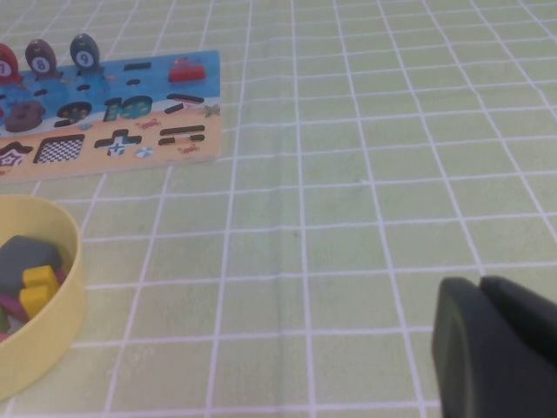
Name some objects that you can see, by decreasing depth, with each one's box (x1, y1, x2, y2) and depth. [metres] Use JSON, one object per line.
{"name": "red puzzle piece", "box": [169, 65, 206, 83], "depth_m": 0.495}
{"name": "wooden puzzle board", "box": [0, 51, 221, 182], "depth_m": 0.453}
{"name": "yellow block", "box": [23, 265, 59, 294], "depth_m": 0.272}
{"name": "yellow block", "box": [19, 285, 53, 320], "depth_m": 0.262}
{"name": "yellow round bowl", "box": [0, 195, 86, 400], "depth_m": 0.243}

